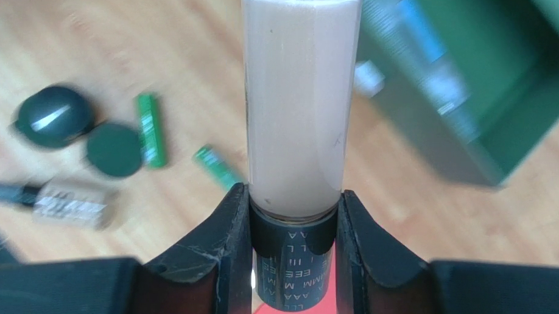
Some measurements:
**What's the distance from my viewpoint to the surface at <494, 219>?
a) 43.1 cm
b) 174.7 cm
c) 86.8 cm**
a)

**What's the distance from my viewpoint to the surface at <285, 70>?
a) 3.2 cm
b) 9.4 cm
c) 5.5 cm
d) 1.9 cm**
b)

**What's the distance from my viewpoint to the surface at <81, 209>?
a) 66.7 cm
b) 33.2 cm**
b)

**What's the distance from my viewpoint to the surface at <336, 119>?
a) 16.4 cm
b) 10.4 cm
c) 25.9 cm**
b)

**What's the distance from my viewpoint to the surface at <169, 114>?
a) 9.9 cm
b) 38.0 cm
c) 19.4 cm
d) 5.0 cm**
b)

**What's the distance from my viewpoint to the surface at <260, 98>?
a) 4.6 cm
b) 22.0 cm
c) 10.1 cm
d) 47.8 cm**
c)

